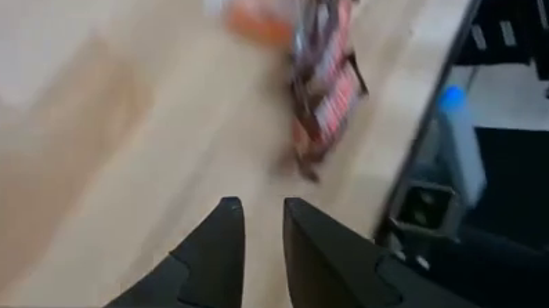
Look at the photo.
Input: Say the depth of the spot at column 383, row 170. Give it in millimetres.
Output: 392 mm
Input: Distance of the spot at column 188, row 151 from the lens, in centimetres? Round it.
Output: 23 cm
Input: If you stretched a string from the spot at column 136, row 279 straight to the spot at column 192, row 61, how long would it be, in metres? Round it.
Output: 0.11 m
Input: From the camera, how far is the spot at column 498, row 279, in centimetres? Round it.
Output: 58 cm
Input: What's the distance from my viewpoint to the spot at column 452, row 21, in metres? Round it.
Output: 0.48 m
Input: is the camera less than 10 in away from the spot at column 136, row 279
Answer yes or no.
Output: yes
